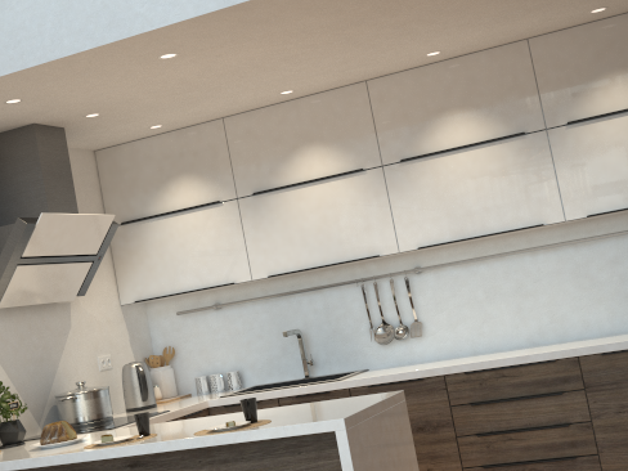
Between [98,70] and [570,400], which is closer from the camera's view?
[98,70]

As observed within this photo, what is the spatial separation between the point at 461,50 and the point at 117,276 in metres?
2.39

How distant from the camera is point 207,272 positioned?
653 cm

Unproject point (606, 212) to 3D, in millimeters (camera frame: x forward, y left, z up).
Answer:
(5800, -1421, 113)

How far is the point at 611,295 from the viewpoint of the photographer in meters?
6.12

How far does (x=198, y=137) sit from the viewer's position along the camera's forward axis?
6544 millimetres

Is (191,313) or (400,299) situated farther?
(191,313)

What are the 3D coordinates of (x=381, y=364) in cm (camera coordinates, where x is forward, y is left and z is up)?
(652, -37, -73)

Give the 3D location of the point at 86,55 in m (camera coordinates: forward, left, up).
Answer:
(4.51, 0.91, 0.72)

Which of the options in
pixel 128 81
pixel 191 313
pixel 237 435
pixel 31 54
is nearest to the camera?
pixel 237 435

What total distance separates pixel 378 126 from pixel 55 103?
71.2 inches

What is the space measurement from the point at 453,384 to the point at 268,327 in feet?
4.48

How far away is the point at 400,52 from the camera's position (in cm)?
566

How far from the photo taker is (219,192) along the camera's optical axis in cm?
650

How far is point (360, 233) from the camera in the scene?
6.23 meters

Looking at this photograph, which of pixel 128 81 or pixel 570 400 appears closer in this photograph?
pixel 128 81

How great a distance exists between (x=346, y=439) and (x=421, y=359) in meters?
2.42

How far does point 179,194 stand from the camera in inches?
259

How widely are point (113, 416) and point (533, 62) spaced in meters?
2.89

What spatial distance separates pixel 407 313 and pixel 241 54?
207 centimetres

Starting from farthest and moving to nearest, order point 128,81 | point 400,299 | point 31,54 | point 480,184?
point 400,299, point 480,184, point 128,81, point 31,54

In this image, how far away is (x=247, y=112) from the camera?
644cm

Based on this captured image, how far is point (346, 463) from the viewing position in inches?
160
